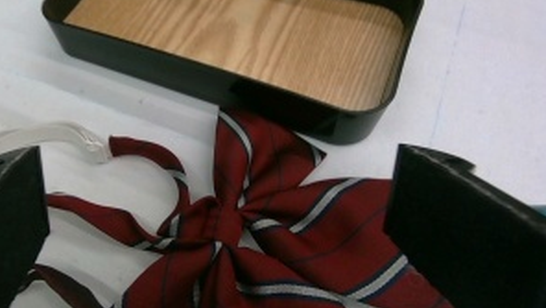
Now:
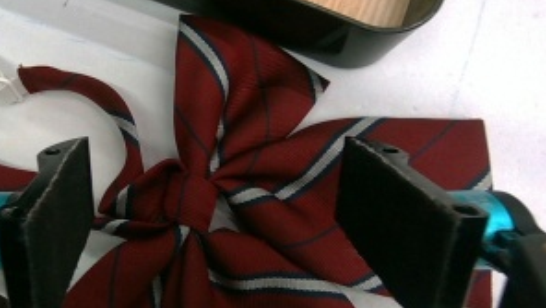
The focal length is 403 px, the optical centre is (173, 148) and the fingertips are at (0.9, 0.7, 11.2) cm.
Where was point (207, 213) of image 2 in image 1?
[235, 234]
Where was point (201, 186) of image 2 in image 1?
[231, 216]
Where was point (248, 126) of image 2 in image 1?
[266, 180]
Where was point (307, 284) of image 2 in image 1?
[310, 291]
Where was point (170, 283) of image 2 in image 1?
[207, 284]
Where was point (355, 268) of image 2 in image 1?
[348, 282]
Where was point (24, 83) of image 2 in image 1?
[111, 148]
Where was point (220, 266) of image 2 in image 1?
[244, 274]
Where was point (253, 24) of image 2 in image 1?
[270, 114]
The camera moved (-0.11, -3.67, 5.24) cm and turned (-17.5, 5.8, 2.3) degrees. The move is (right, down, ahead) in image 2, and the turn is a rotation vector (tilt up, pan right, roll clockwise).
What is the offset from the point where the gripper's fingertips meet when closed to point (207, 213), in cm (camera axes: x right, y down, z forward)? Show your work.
Match in image 1: (235, 234)
Lens distortion: small
Corrected for the turn = (235, 234) rotated by (17.5, -5.8, -2.3) degrees = (194, 108)
Parallax in y = 108 - 213 = -105 px
Pixels from centre = 108 - 148 = -40 px
Depth = (focal length × move down - pixels from centre × move ahead) / parallax = (403 × (-3.67) - (-40) × 5.24) / (-105) = (-1479.01 - (-209.6)) / (-105) = -1269.41 / (-105) = 12.1 cm
Right of the camera = (x - centre x) × depth / focal length = (207 - 173) × 12.1 / 403 = 1.0 cm
Down from the camera = (y - centre y) × depth / focal length = (213 - 148) × 12.1 / 403 = 2.0 cm
Offset = (right, down, depth) - fingertips = (1.0, 2.0, 12.1) - (0.9, 0.7, 11.2) = (0.1, 1.3, 0.9) cm
Between the fingers? maybe
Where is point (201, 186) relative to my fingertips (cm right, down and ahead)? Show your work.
Match in image 1: (231, 216)
Lens distortion: small
Corrected for the turn = (231, 216) rotated by (17.5, -5.8, -2.3) degrees = (190, 90)
Parallax in y = 90 - 186 = -96 px
Pixels from centre = 90 - 148 = -58 px
Depth = (focal length × move down - pixels from centre × move ahead) / parallax = (403 × (-3.67) - (-58) × 5.24) / (-96) = (-1479.01 - (-303.92)) / (-96) = -1175.09 / (-96) = 12.2 cm
Right of the camera = (x - centre x) × depth / focal length = (201 - 173) × 12.2 / 403 = 0.8 cm
Down from the camera = (y - centre y) × depth / focal length = (186 - 148) × 12.2 / 403 = 1.2 cm
Offset = (right, down, depth) - fingertips = (0.8, 1.2, 12.2) - (0.9, 0.7, 11.2) = (-0.1, 0.5, 1.0) cm
Between the fingers? maybe
